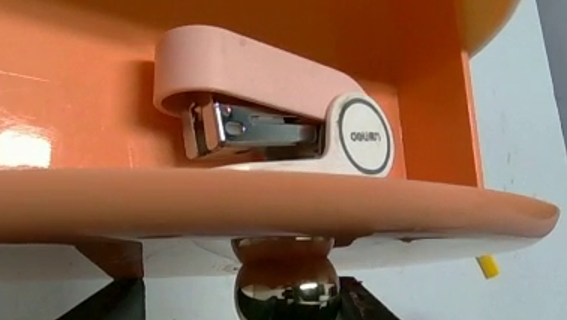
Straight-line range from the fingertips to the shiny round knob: 3.4 cm.
